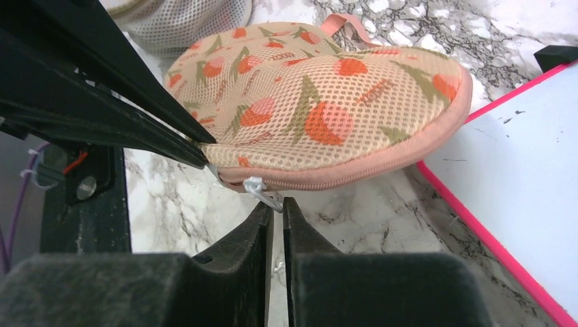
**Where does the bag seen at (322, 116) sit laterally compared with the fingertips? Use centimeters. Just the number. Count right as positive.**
2.1

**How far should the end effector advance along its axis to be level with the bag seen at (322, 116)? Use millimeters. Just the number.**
22

